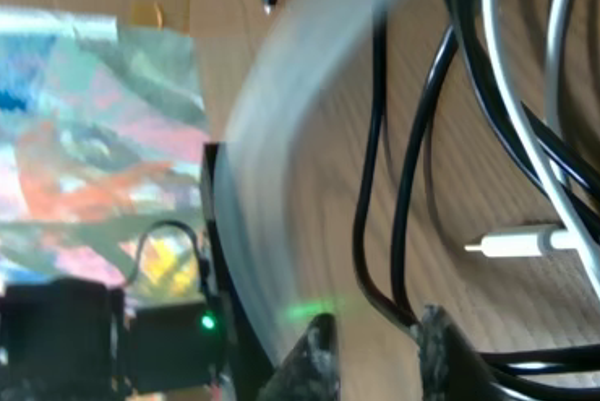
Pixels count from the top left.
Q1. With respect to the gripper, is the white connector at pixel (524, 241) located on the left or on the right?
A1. right

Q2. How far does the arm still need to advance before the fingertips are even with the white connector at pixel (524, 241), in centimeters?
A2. 3.9

